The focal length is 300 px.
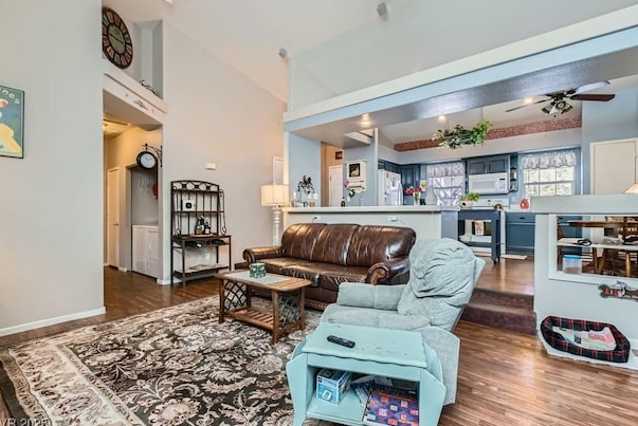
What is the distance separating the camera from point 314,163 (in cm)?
577

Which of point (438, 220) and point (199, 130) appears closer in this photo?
point (438, 220)

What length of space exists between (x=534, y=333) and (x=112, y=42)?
639cm

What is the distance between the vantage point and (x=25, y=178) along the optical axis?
2982 mm

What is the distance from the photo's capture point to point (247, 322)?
10.1 ft

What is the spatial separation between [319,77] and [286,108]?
4.91 feet

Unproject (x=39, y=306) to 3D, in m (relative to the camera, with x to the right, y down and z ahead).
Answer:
(-2.76, 0.92, 3.08)

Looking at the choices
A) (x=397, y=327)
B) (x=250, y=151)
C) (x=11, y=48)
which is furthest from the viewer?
(x=250, y=151)

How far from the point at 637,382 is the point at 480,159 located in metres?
6.03

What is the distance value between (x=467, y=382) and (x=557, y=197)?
1912 millimetres

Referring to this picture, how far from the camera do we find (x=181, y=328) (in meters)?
3.01

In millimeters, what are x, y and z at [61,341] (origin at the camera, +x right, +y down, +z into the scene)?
(-2235, 1123, 2703)

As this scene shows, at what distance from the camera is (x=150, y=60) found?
16.6ft

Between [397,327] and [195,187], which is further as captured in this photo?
[195,187]

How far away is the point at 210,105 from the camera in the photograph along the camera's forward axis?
553cm

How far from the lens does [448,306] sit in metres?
1.78

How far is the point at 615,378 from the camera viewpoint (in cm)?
202

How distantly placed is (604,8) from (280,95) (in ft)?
17.7

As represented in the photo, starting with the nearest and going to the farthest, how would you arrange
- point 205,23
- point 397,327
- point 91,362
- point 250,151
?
point 397,327
point 91,362
point 205,23
point 250,151

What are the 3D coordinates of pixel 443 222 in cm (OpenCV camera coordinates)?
(215, 16, 512)

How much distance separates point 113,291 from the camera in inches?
177

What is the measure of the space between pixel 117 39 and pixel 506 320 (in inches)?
247
